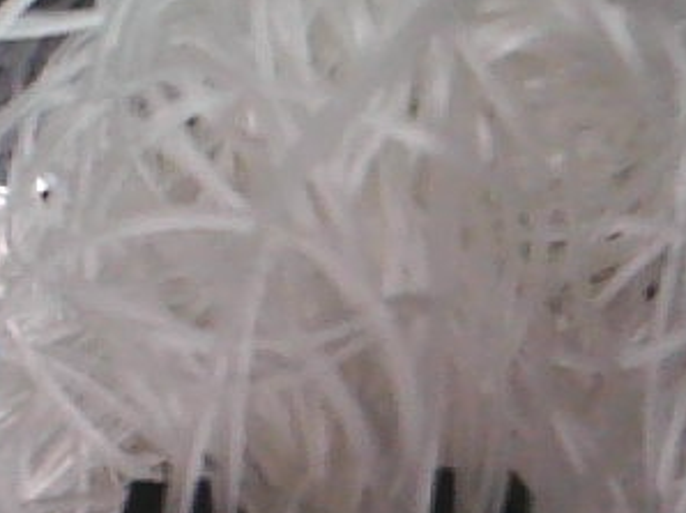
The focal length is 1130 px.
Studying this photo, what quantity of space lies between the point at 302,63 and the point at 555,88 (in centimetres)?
3.4

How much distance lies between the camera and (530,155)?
142 millimetres

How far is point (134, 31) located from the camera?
0.556 ft

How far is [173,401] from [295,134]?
0.04 m

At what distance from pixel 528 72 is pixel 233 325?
5.8cm

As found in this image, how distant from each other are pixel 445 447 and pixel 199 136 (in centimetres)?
5.6

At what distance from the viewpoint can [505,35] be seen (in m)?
0.15

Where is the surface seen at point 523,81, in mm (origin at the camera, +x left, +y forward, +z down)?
(-24, 152, -23)

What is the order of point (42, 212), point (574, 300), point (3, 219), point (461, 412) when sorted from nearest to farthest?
1. point (461, 412)
2. point (574, 300)
3. point (42, 212)
4. point (3, 219)

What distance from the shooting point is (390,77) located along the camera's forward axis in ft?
0.48

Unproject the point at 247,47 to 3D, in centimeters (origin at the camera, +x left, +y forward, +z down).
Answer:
(1.3, 15.2, -2.8)

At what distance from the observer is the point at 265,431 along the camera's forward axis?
11.6 cm

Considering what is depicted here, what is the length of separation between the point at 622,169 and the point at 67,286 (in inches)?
2.90

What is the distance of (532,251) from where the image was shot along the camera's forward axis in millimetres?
130

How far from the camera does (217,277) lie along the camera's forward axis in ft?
0.42

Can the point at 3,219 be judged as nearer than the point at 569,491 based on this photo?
No

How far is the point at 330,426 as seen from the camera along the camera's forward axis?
0.11 metres

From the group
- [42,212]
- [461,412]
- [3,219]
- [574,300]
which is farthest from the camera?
[3,219]

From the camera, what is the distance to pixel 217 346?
12.1 centimetres

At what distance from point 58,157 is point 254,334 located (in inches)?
2.46

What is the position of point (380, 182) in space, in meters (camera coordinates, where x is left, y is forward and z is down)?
(-0.004, 0.133, -0.009)

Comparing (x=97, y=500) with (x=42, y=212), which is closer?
(x=97, y=500)
